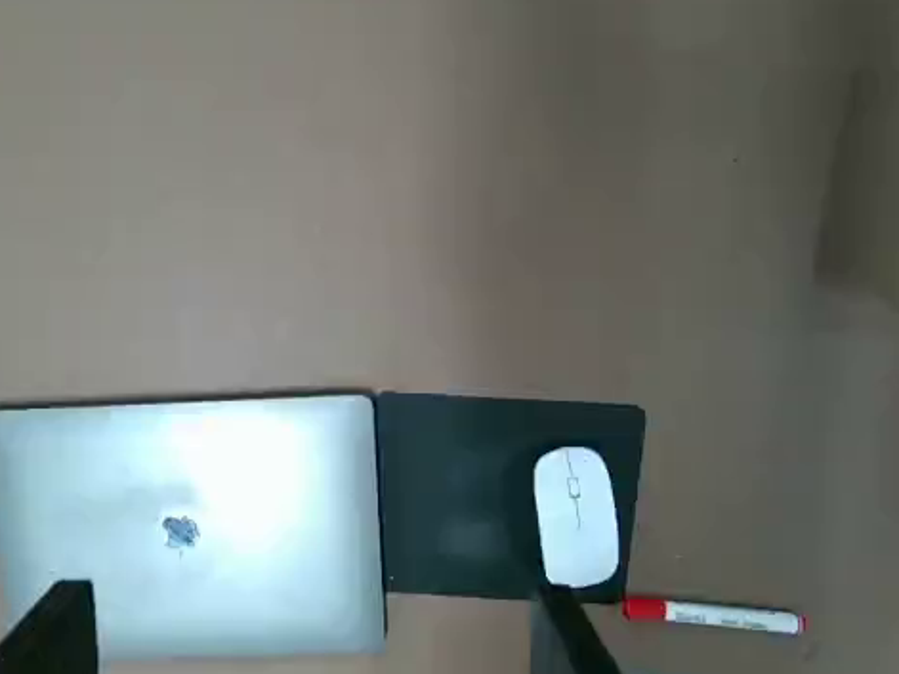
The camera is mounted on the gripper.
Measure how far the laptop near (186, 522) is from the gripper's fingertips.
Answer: 44.4 centimeters.
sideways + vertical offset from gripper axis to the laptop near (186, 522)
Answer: Left 13.2 centimeters and down 13.5 centimeters.
